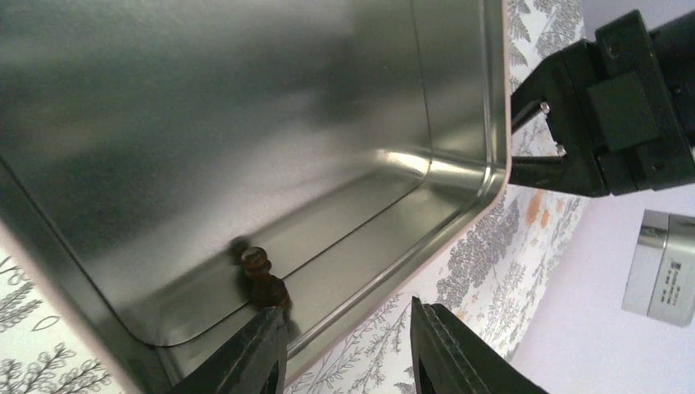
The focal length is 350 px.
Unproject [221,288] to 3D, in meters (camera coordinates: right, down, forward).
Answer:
(-0.055, 0.038, 0.151)

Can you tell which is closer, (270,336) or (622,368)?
(270,336)

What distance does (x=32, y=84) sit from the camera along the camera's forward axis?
0.10m

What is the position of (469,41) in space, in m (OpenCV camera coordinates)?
(0.058, -0.076, 0.168)

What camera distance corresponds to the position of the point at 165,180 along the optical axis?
13.1 cm

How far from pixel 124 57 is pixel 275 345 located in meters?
0.10

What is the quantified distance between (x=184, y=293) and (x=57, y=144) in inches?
2.78

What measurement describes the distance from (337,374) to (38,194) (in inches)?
7.07

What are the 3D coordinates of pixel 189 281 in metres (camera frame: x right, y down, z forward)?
(-0.067, 0.034, 0.146)

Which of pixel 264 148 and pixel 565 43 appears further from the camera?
pixel 565 43

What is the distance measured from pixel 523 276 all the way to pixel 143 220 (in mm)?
371

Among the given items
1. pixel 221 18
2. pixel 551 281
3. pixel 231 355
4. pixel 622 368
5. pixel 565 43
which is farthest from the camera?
pixel 551 281

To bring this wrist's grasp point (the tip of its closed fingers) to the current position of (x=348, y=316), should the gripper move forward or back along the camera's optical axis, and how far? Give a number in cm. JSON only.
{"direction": "forward", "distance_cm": 3.6}

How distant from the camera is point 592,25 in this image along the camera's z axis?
0.35 m

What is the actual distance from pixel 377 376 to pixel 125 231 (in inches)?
7.58

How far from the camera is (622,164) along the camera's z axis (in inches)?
5.73

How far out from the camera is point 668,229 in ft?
0.51

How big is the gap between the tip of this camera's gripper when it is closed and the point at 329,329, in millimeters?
34

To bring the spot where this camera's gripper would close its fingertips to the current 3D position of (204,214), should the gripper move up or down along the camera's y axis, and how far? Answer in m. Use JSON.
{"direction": "up", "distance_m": 0.028}

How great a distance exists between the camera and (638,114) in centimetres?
13.3

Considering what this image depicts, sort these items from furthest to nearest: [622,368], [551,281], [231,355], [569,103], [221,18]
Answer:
[551,281], [622,368], [569,103], [221,18], [231,355]

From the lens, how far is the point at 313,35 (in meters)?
0.16

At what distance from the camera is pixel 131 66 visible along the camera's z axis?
0.383ft

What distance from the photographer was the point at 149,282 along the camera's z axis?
136mm

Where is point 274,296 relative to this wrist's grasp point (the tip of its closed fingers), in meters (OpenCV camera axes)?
(-0.033, 0.006, 0.049)

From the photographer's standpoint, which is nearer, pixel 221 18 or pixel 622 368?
pixel 221 18

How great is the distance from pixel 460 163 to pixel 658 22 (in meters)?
0.34
